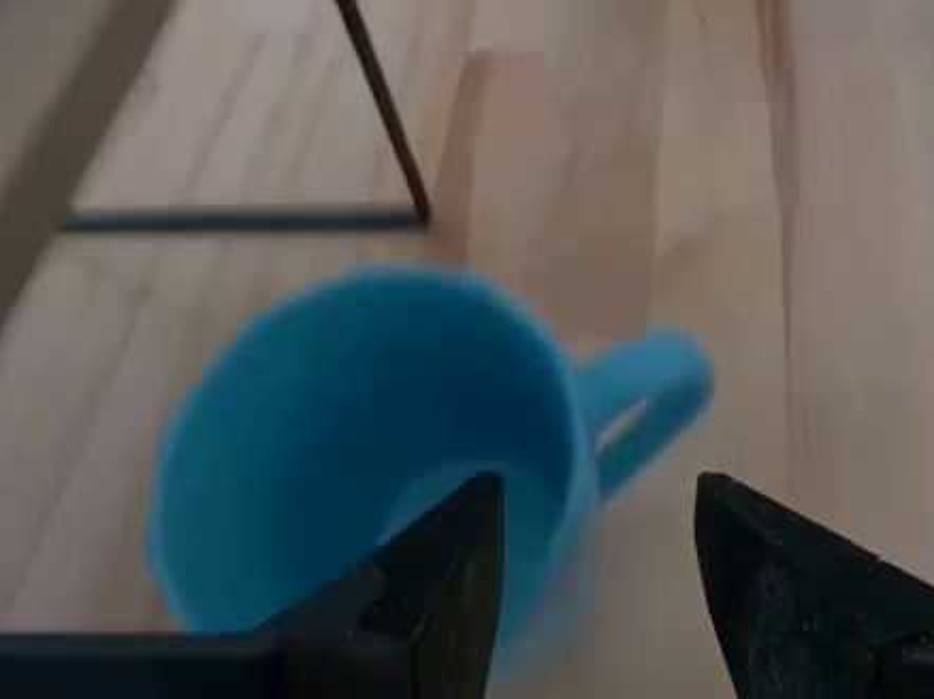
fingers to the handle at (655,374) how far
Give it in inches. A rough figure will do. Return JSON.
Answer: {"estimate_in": 2}
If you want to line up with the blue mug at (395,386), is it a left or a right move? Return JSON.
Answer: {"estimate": "left"}
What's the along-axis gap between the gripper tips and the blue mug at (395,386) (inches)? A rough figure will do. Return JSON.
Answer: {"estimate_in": 3}
